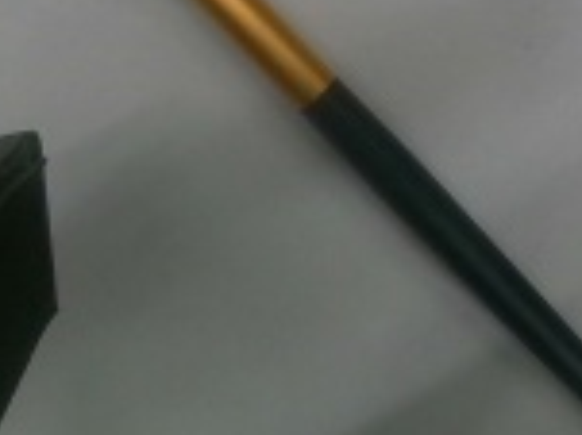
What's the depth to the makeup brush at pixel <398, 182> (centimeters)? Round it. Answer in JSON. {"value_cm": 12}
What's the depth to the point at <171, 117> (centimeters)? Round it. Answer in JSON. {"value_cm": 12}
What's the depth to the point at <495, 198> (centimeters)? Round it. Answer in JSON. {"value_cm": 13}
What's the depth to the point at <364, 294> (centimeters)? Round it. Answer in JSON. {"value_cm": 13}
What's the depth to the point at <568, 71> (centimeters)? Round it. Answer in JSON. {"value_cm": 13}
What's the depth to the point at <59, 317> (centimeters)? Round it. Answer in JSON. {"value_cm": 13}
